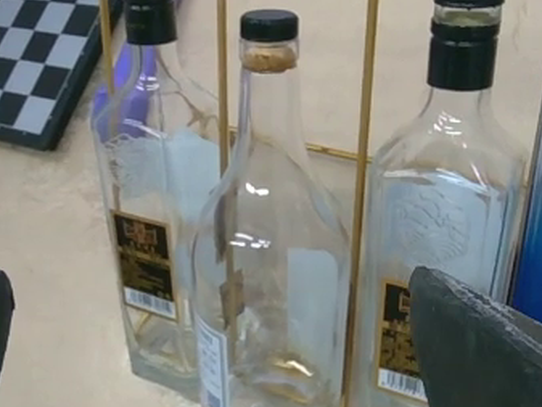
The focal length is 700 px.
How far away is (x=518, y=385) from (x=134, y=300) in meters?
0.36

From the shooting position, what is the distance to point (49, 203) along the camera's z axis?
61.8 centimetres

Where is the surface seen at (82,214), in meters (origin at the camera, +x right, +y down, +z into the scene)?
(-0.166, 0.010, 0.601)

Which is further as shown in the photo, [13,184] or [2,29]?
[2,29]

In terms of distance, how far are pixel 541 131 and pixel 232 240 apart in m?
0.17

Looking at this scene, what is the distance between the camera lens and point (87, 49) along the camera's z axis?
0.65 metres

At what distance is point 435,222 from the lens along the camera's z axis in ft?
1.08

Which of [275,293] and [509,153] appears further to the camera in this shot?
[275,293]

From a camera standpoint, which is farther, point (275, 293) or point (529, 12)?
point (529, 12)

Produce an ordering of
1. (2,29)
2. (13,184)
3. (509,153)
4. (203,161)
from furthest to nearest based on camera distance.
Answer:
(2,29) → (13,184) → (203,161) → (509,153)

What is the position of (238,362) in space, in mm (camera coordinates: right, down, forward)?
(-18, 87, 381)

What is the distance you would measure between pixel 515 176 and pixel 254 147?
0.13 meters

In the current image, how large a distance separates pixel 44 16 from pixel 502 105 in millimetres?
447

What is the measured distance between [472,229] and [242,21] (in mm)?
145

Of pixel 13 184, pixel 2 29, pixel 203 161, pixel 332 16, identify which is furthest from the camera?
pixel 2 29

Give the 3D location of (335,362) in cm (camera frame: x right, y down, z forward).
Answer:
(3.5, 9.0, 40.1)

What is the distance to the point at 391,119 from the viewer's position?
542mm

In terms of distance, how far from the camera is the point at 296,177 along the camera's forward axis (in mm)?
362

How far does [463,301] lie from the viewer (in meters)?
0.12

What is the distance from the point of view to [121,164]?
0.40 m

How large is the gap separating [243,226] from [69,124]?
333 mm

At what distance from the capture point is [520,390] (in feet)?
0.34

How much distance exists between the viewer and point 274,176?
0.36 meters
